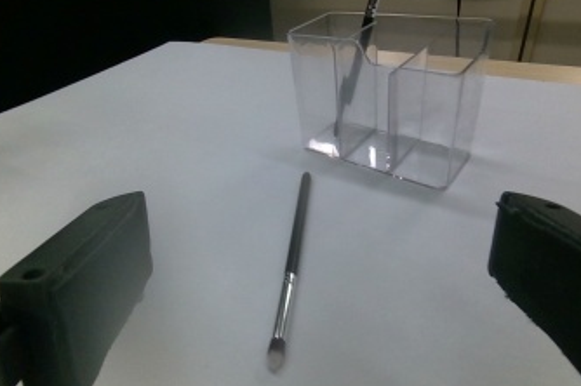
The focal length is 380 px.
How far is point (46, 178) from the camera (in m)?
0.35
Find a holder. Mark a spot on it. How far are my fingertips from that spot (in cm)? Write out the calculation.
Where the fingertips would meet: pixel (316, 203), depth ~ 11.2 cm
Holder: pixel (390, 73), depth ~ 23.6 cm
Forward = object depth - fingertip depth = 23.6 - 11.2 = 12.4 cm
Right of the fingertips ~ 5.6 cm
Down from the fingertips ~ -7.4 cm
Distance = sqrt(forward**2 + right**2 + down**2) = sqrt(12.4**2 + 5.6**2 + (-7.4)**2) = 15.5 cm
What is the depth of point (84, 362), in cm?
6.4
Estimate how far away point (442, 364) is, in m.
0.17
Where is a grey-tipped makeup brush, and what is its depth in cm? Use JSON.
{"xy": [277, 343], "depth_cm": 18.2}
